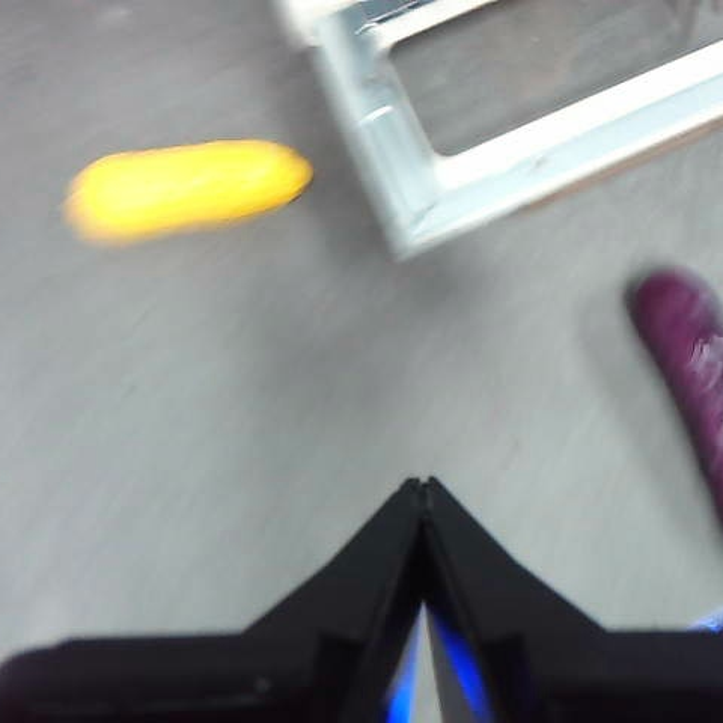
- Would a line sliding down from the top of the photo reach the eggplant before the yellow corn cob?
- No.
- If this photo were mirrored side-to-side, on which side of centre would the eggplant be: left or right?
- Left.
- If this image loads line by line from the bottom up, which of the eggplant or the yellow corn cob appears on screen first?
- The eggplant.
- To drag the eggplant toward the centre of the photo, which way should it be pulled, left or right?
- Left.
- In an unaltered print of this photo, which half, left or right, should you tell a friend to check for the yellow corn cob?
- Left.
- To grab the yellow corn cob, should the gripper move toward the left or right side of the image?
- Left.
